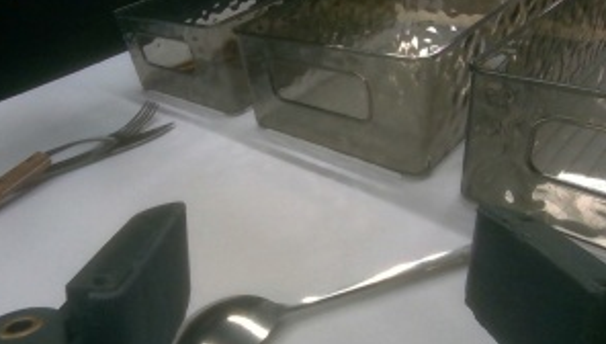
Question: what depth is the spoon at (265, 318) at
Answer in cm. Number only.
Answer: 20.1

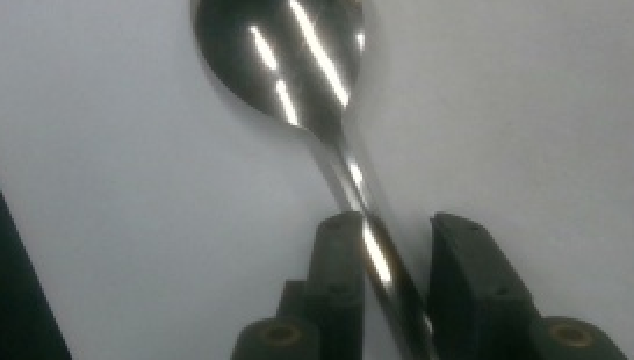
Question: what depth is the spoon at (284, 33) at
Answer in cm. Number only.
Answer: 9.2

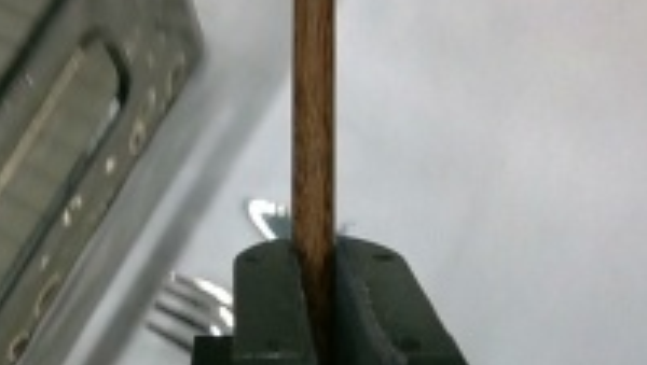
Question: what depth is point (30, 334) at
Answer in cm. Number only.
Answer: 17.8

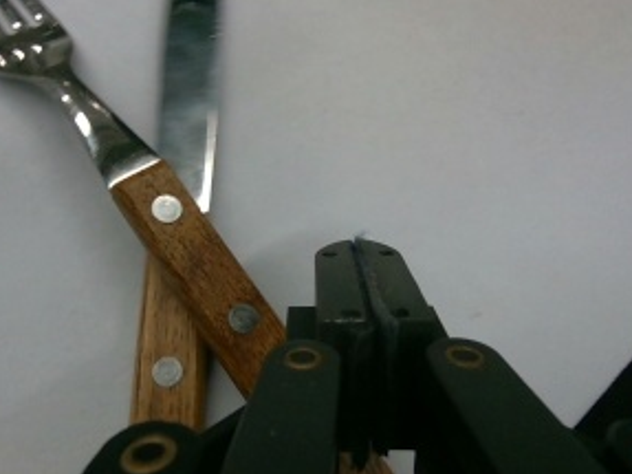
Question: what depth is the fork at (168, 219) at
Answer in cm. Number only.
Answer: 8.9

